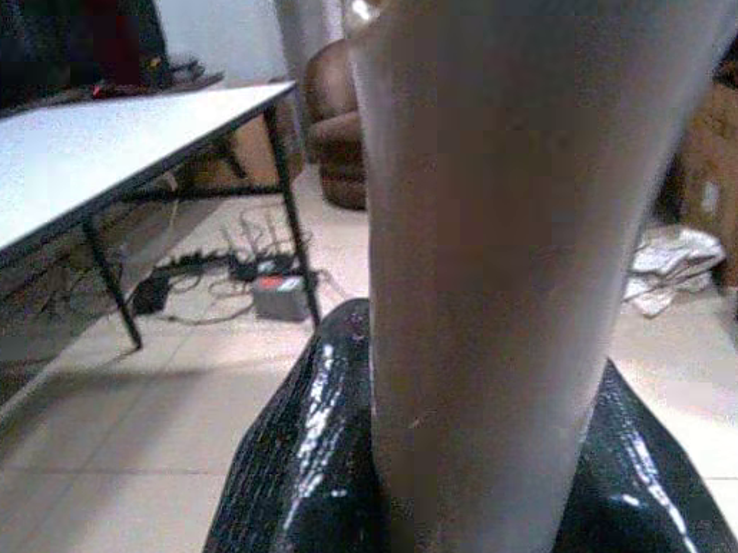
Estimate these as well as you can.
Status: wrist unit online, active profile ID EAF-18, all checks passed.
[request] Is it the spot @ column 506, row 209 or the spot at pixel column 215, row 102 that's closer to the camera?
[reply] The spot @ column 506, row 209, by the look of it.
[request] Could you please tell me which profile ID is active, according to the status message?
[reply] EAF-18
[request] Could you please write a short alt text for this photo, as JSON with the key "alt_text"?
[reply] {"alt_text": "Close-up of a large, smooth, brownish-grey object in a room with a white-topped table, tangled cables and a tiled floor."}
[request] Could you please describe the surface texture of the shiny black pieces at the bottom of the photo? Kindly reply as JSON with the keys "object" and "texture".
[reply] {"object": "shiny black pieces", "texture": "ribbed with fine lines"}
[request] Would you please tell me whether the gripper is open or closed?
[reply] Open
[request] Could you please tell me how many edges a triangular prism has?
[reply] Nine edges
